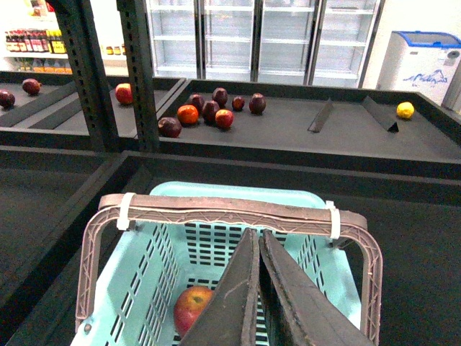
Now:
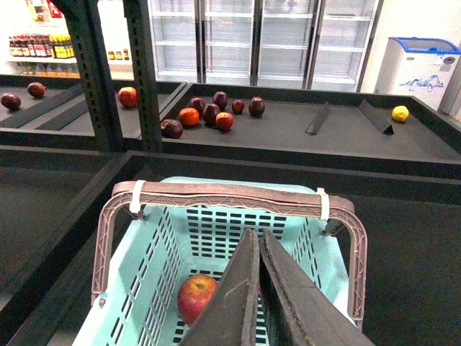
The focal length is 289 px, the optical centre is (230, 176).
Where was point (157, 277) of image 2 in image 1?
[151, 291]
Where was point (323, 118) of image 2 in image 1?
[325, 115]
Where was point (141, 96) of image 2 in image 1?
[136, 94]
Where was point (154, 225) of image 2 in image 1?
[148, 235]
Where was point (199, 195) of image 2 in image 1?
[194, 210]
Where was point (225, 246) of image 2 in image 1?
[225, 254]
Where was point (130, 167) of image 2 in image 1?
[126, 168]
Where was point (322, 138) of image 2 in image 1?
[325, 136]
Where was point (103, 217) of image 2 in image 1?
[88, 234]
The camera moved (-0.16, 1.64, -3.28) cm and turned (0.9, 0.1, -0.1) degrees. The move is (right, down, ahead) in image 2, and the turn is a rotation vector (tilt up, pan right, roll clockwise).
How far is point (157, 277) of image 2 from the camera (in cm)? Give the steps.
Same point in image 1: (151, 291)
Lens distortion: small
With the camera's turn undone = (151, 291) rotated by (-0.9, -0.1, 0.1) degrees = (150, 296)
Shift in y = 296 - 277 = 19 px
Pixels from centre = 296 - 176 = 120 px
Depth = (focal length * move down - pixels from centre * move ahead) / shift = (289 * 1.64 - 120 * (-3.28)) / 19 = (473.96 - (-393.6)) / 19 = 867.56 / 19 = 45.7 cm
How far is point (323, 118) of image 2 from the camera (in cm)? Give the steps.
Same point in image 1: (325, 115)
Lens distortion: small
With the camera's turn undone = (325, 115) rotated by (-0.9, -0.1, 0.1) degrees = (324, 120)
Shift in y = 120 - 118 = 2 px, too small to triangulate
Depth by eye ≈ 130.7 cm
